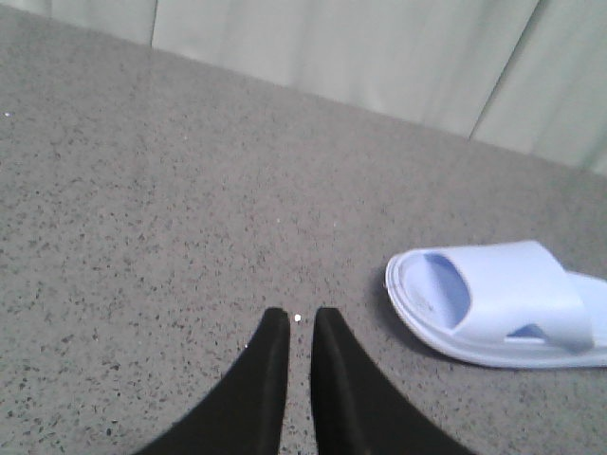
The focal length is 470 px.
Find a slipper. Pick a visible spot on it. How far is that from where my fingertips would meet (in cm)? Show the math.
Where the fingertips would meet: pixel (302, 341), depth ~ 11.6 cm
Slipper: pixel (491, 305), depth ~ 30.1 cm
Ahead = object depth - fingertip depth = 30.1 - 11.6 = 18.5 cm
Right of the fingertips ~ 12.0 cm
Down from the fingertips ~ 2.9 cm
Distance = sqrt(ahead**2 + right**2 + down**2) = sqrt(18.5**2 + 12.0**2 + 2.9**2) = 22.2 cm
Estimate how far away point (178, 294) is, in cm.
29.7
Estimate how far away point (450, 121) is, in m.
0.637
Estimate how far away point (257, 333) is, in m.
0.097
